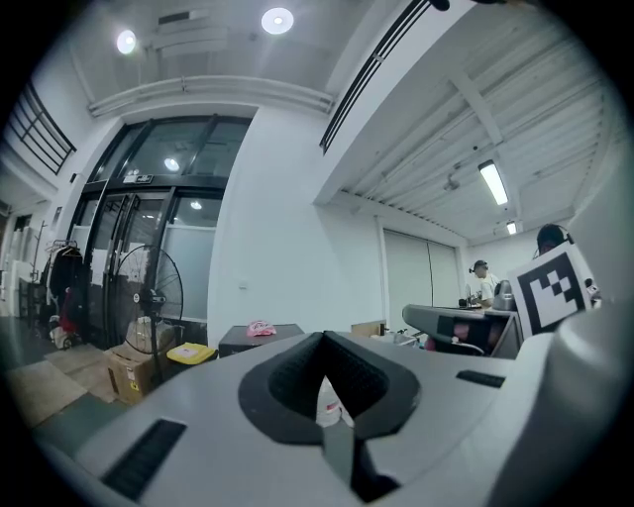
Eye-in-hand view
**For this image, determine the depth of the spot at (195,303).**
151 cm

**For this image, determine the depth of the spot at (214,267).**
142 cm

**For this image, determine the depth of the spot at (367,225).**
225 cm

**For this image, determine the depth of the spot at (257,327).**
104 cm

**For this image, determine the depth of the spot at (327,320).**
173 cm

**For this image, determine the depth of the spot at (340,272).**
192 cm

